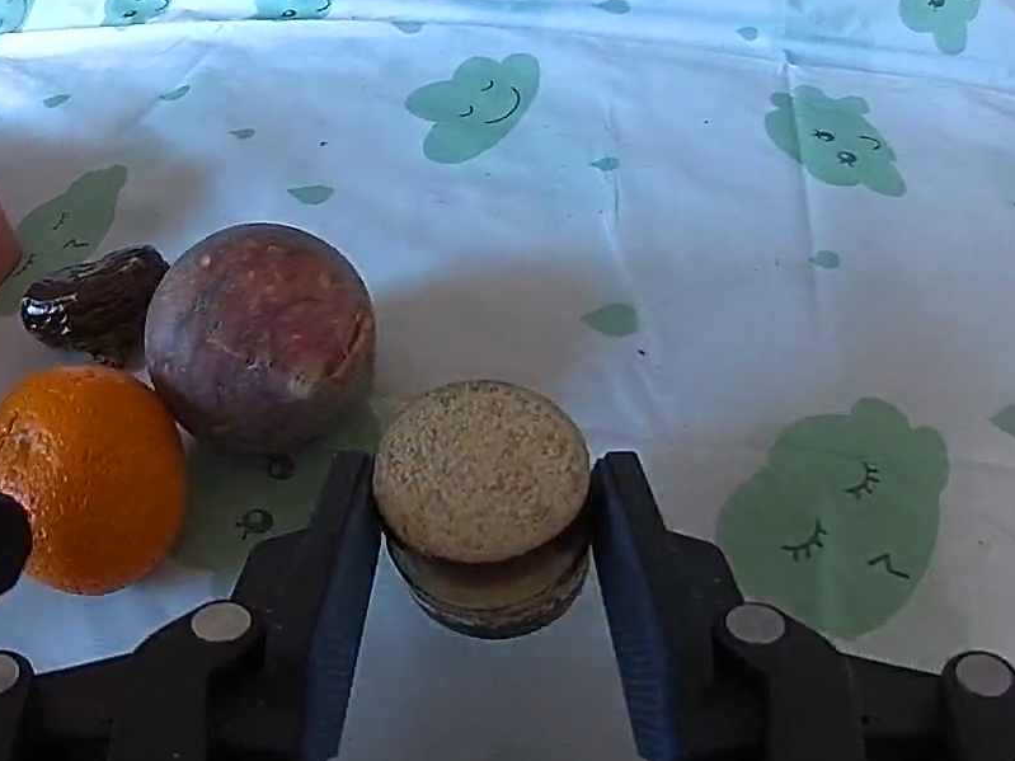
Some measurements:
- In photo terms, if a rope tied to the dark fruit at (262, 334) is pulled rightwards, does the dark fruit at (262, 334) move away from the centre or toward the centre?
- Toward the centre
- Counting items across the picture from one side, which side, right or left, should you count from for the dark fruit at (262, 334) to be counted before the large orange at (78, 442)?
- Right
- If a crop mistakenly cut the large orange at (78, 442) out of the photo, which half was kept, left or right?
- Right
